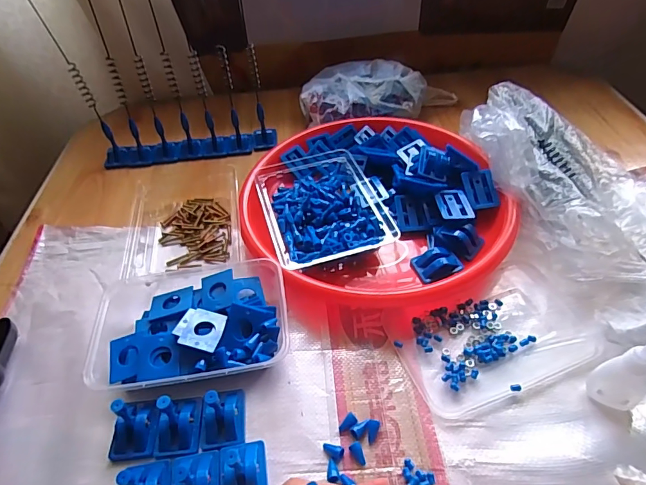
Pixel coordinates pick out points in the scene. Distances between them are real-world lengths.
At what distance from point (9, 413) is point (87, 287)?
13.2 cm

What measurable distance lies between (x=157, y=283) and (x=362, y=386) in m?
0.236

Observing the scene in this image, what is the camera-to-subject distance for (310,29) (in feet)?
2.511

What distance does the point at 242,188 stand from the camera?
50.2 cm

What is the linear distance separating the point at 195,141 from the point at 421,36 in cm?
42.4

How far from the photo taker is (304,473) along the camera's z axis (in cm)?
31.5

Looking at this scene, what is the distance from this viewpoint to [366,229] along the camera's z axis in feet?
1.512

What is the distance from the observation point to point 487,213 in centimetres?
47.8

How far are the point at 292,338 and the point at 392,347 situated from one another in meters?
0.091

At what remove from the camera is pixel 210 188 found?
563 mm

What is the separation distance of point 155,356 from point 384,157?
0.342 m

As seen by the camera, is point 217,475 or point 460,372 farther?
point 460,372

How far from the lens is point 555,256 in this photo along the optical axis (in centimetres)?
42.8

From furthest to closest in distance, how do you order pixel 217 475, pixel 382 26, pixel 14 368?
1. pixel 382 26
2. pixel 14 368
3. pixel 217 475

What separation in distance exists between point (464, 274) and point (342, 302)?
0.120 meters

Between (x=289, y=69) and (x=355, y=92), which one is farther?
(x=289, y=69)

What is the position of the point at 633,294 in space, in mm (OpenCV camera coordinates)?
(288, 48, 396)

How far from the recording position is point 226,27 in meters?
0.711

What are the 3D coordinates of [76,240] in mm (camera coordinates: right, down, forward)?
(-292, -2, 504)

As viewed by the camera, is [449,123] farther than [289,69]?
No

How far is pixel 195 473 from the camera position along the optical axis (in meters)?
0.306

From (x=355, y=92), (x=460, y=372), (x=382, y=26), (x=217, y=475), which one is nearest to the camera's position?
(x=217, y=475)

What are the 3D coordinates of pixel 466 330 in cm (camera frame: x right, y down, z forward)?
(12.9, 7.9, 38.5)
